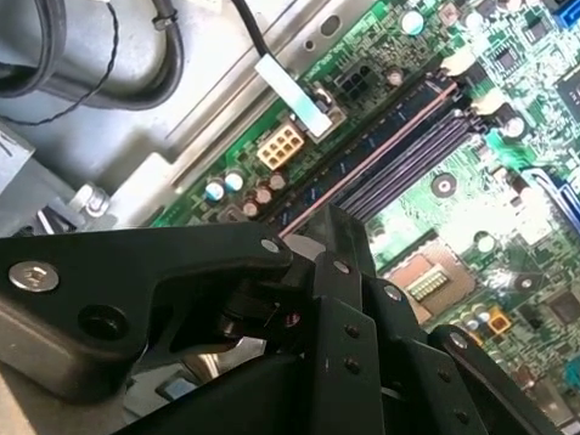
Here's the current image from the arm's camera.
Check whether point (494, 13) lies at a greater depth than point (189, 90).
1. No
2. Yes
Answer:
1. No
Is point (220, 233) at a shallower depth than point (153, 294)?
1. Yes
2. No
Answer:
2. No
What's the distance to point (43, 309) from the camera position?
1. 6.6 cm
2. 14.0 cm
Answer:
1. 6.6 cm
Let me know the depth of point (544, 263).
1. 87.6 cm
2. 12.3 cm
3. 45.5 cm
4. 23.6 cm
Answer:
4. 23.6 cm
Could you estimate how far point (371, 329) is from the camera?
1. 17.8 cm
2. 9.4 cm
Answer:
2. 9.4 cm
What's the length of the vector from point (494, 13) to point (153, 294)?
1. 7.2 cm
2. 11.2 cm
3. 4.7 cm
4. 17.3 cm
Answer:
4. 17.3 cm
